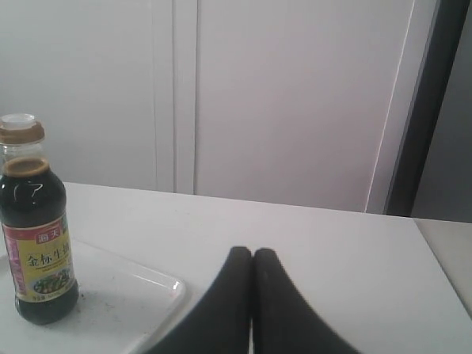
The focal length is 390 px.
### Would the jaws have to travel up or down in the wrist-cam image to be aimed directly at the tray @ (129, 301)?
Down

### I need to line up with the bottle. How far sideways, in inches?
8.4 in to the left

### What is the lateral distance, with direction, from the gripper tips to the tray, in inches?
5.9 in to the left

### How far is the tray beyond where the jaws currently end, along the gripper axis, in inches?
12.0 in

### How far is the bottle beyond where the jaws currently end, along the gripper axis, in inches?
10.3 in

